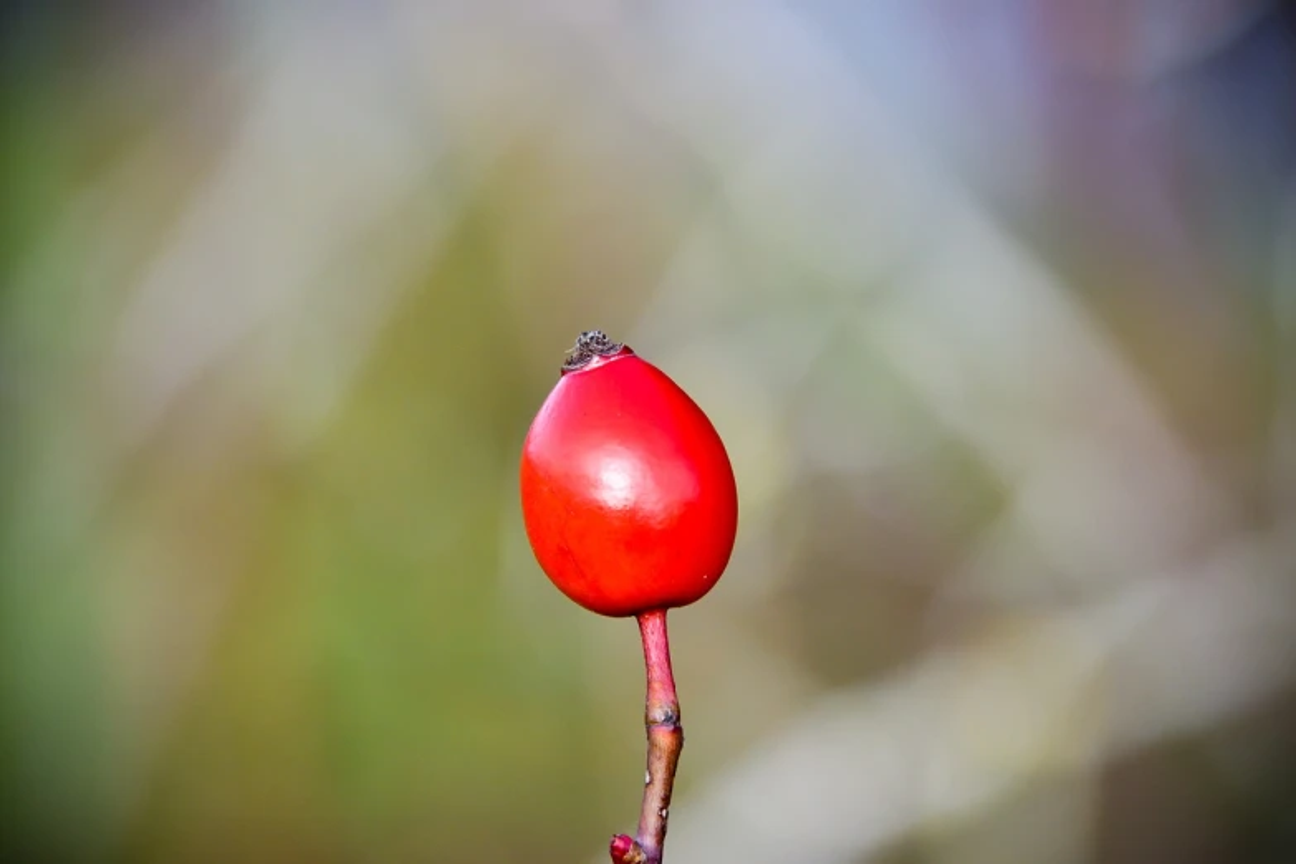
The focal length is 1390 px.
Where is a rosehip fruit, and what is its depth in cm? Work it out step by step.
Location: (624, 487)
Edges: (588, 335), (657, 606)
Span in the image = √((657 − 588)² + (606 − 335)²) = 280 px
Real span ≈ 1.9 cm
Depth = focal length × real span / span in the image = 1390 × 1.9 / 280 = 9.4 cm
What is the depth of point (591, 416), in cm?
9.4
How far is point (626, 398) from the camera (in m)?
0.095
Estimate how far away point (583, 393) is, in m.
0.096
